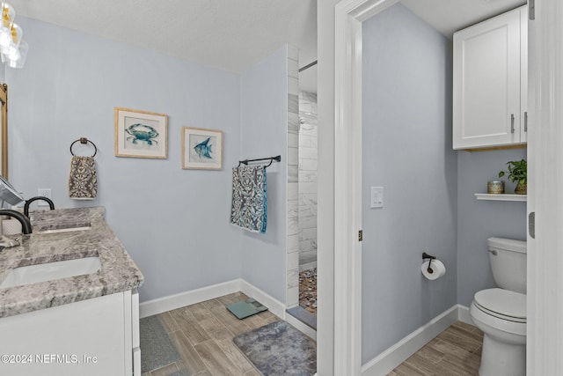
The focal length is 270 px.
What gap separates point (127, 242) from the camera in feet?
7.82

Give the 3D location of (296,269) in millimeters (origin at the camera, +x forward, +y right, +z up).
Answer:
(2496, 141, -749)

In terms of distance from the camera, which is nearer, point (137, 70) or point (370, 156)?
point (370, 156)

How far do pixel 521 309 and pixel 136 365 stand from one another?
203 cm

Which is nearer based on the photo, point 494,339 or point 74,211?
point 494,339

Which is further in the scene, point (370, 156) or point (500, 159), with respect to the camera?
point (500, 159)

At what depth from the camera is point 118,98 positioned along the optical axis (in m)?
2.33

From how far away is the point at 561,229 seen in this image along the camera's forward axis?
2.39 ft

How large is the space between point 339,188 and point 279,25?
1.47 metres

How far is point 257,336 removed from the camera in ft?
7.02

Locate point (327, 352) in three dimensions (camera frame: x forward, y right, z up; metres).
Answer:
(1.50, 0.26, -0.91)

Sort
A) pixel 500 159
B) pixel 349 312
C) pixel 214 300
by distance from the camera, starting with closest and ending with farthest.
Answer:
pixel 349 312, pixel 500 159, pixel 214 300

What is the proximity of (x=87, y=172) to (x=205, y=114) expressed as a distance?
3.85 feet

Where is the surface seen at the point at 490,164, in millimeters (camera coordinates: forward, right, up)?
(2217, 1699, 193)

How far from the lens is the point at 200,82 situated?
9.04 feet

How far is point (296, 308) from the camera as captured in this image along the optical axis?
2447 mm

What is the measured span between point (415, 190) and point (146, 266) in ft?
7.72

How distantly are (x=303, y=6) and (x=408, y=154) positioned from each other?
4.12 ft

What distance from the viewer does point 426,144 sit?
2.06 metres

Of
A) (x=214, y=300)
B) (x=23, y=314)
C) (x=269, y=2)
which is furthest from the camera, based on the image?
(x=214, y=300)

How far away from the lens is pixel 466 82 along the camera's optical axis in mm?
2092

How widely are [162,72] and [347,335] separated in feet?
8.53

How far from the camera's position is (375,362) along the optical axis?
1.64 metres
